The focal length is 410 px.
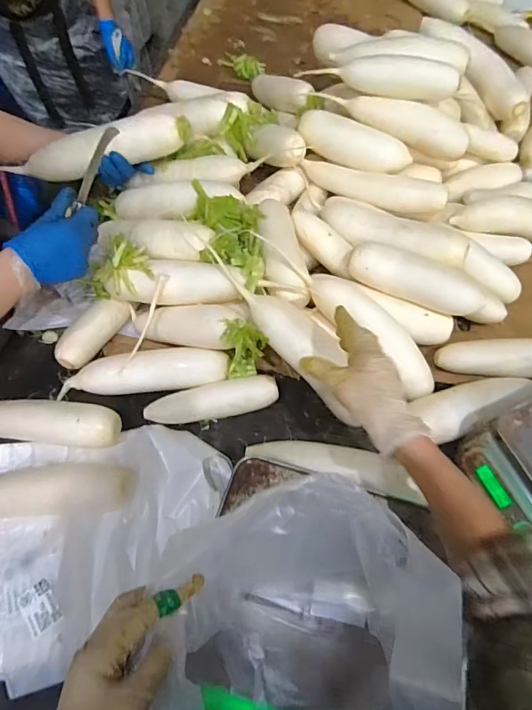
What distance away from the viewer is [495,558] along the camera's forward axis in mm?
328

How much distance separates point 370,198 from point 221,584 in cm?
66.5

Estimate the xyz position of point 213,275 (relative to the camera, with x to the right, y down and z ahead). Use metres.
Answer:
(-0.077, -0.119, 0.635)

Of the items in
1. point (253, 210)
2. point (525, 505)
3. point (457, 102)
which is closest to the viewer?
point (525, 505)

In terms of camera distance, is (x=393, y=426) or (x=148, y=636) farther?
(x=393, y=426)

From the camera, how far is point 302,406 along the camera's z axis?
0.67 m

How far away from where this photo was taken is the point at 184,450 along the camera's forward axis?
0.59 meters

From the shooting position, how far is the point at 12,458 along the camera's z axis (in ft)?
1.97

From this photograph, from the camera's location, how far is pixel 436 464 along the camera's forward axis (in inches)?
15.24

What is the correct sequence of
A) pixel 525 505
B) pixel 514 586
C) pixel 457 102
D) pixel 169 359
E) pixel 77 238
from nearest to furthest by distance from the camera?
pixel 514 586
pixel 525 505
pixel 77 238
pixel 169 359
pixel 457 102

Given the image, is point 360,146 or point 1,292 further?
point 360,146

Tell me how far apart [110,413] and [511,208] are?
2.553 ft

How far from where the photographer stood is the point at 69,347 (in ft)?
2.11

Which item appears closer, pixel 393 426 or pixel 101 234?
pixel 393 426

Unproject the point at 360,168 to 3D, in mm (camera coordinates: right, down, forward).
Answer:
(180, -351, 792)

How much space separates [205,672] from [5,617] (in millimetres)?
292

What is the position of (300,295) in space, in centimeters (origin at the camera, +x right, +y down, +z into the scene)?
(5.3, -8.8, 62.4)

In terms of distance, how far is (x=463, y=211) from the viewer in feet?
2.49

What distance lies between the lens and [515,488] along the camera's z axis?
0.51m

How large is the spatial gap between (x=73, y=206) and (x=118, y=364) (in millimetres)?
221

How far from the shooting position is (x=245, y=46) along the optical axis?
1098 millimetres

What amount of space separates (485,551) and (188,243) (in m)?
0.54

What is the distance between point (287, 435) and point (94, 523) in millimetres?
294
